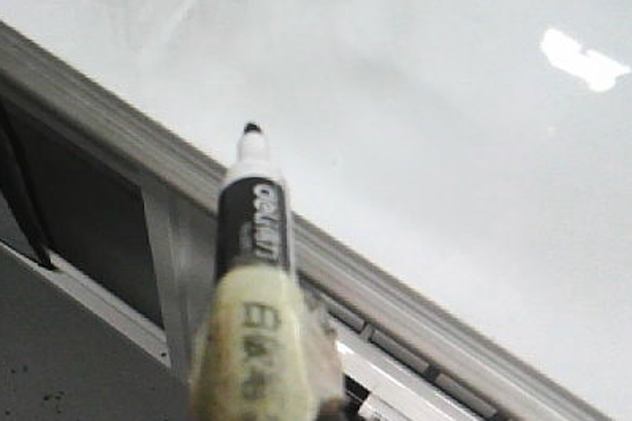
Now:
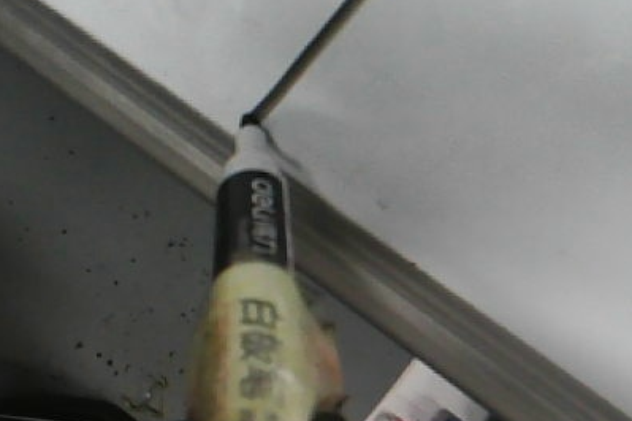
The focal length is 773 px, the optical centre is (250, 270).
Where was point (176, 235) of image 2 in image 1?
[53, 388]
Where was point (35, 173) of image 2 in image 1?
out of view
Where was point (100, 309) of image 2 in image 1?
out of view
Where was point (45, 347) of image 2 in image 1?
out of view
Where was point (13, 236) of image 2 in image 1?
out of view
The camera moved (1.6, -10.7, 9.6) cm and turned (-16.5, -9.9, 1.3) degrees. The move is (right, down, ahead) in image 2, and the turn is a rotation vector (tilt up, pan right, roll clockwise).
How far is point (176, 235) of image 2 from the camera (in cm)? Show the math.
Match in image 1: (53, 388)
Lens distortion: small
Corrected for the turn = (53, 388) rotated by (16.5, 9.9, -1.3) degrees = (192, 166)
Disparity in y = 166 − 235 = -69 px
Pixels from centre = 166 − 270 = -104 px
Depth = (focal length × move down − pixels from centre × move ahead) ÷ disparity = (773 × (-10.7) − (-104) × 9.6) ÷ (-69) = (-8271.1 − (-998.4)) ÷ (-69) = -7272.7 ÷ (-69) = 105.4 cm
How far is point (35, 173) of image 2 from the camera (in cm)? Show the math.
Match in image 1: out of view, so can't triangulate
Estimated depth ≈ 111.2 cm
